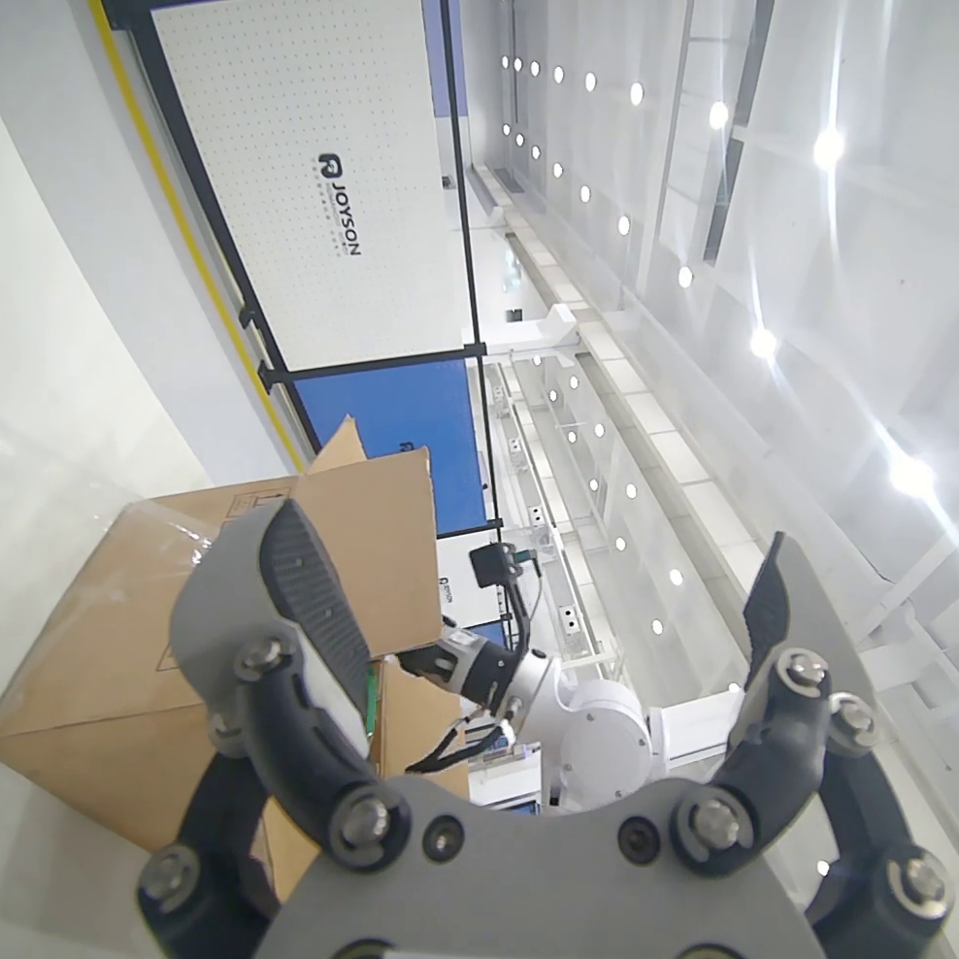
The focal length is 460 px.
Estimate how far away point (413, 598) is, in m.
0.314
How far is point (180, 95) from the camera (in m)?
1.563
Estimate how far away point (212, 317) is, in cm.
194.7
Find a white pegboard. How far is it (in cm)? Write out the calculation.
Location: (298, 194)
Opposite edges: (216, 198), (438, 152)
Apparent span = √((438 - 216)² + (198 - 152)²) = 227 px
Physical span ≈ 94.4 cm
Distance from the camera = focal length · physical span / apparent span = 460 · 94.4 / 227 = 191.3 cm
